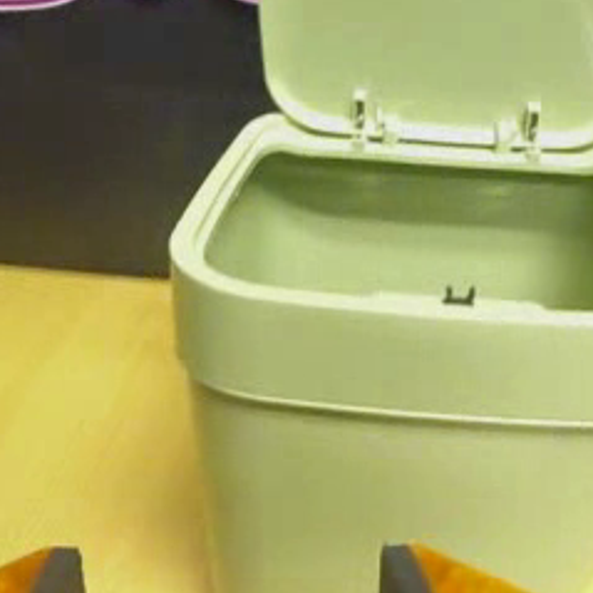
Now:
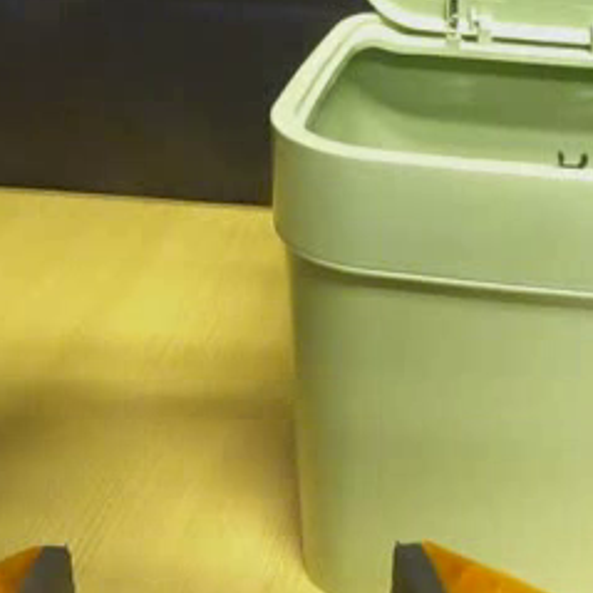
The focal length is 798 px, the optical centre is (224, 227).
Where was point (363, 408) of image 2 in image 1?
[267, 511]
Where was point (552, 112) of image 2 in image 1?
[456, 210]
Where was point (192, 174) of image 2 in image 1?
[107, 247]
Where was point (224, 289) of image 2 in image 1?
[140, 365]
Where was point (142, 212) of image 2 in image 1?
[58, 281]
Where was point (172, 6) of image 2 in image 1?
[87, 83]
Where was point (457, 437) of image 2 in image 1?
[358, 537]
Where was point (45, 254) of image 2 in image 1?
out of view
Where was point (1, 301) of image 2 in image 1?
out of view
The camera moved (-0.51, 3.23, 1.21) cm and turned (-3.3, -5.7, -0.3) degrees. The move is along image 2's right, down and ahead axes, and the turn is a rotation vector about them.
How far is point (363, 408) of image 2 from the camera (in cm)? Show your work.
In image 1: (267, 511)
Lens distortion: too large to triangulate
Depth by eye ≈ 27.6 cm
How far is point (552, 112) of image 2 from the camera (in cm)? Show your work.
In image 1: (456, 210)
Lens distortion: too large to triangulate
Depth by eye ≈ 39.6 cm
